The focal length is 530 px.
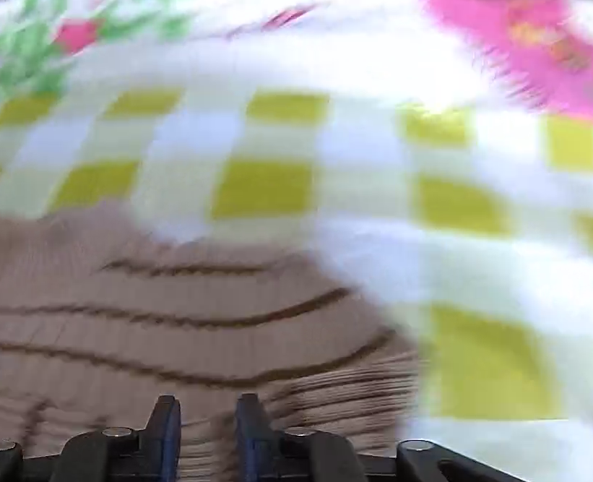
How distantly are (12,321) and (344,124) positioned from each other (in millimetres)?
254

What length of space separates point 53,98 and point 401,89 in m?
0.293

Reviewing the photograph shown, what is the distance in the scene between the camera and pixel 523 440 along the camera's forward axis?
0.184 metres

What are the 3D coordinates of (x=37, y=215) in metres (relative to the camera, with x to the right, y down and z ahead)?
(-0.160, -0.018, 0.308)

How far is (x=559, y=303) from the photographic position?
247 mm

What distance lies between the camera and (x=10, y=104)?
0.423 m

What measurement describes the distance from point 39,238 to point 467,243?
0.237 metres

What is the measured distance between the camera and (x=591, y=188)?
351 mm

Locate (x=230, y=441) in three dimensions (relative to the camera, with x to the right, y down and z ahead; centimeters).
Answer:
(-2.1, 6.9, 17.5)

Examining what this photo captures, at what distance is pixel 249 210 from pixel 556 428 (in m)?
0.190

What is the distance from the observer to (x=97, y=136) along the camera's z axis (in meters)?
0.370

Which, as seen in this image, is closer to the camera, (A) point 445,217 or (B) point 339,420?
(B) point 339,420

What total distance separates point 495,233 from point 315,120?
0.156 meters

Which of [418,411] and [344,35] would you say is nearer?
[418,411]

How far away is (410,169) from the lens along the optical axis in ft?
1.095

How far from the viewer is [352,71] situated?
0.428 m

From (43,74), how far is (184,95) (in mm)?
159

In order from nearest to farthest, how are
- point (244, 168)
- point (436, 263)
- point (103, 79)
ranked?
point (436, 263) < point (244, 168) < point (103, 79)

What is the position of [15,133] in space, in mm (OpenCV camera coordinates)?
(-223, -91, 389)

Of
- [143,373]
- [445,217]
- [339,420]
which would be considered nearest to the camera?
[339,420]

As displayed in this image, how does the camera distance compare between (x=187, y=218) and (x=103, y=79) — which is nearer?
(x=187, y=218)

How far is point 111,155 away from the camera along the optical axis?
350 mm

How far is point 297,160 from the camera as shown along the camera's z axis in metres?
0.334
